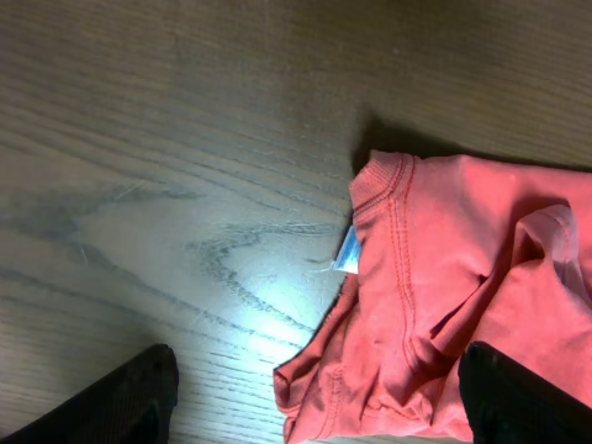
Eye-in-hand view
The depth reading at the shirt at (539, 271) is 18 cm.
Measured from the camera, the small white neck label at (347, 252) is 23 cm away.
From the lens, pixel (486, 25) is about 20 cm away.
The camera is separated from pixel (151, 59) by 21 cm.
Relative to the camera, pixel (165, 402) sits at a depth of 9 cm.
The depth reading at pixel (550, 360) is 19 cm.
